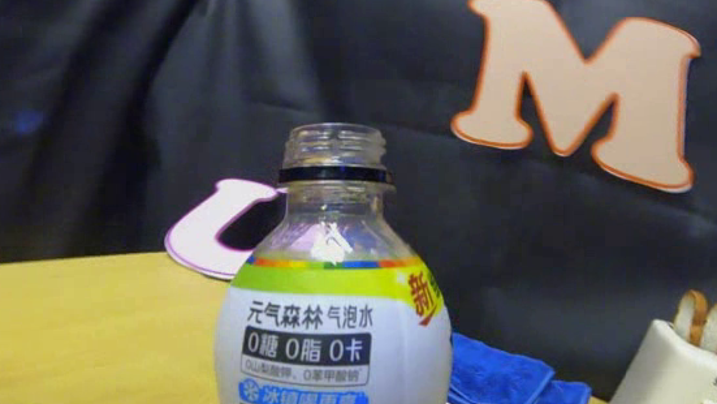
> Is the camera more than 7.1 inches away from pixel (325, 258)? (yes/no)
No
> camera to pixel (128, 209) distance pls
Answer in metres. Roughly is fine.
Pixel (128, 209) sits about 0.92 metres away.
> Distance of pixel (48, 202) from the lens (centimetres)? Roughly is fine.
80 centimetres from the camera.
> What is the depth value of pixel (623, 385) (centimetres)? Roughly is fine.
I'd say 41 centimetres.
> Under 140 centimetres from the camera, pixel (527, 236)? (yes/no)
Yes
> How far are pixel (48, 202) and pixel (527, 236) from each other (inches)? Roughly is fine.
40 inches
